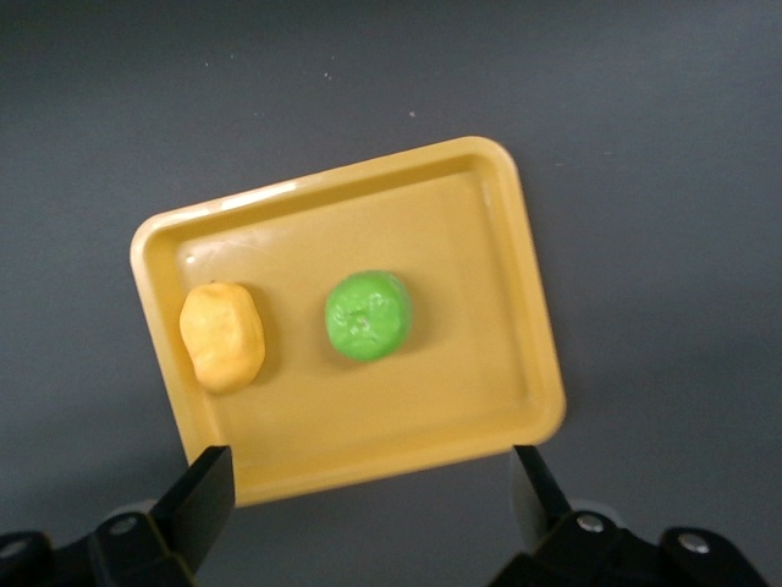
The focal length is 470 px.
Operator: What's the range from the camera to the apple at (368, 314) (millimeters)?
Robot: 349 mm or so.
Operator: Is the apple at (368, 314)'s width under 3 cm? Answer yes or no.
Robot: No.
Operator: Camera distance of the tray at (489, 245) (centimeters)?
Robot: The camera is 40.7 cm from the tray at (489, 245).
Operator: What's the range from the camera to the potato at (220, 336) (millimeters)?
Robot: It's roughly 359 mm from the lens.
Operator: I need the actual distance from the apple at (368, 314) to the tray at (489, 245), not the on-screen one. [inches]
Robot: It comes to 5.1 in.
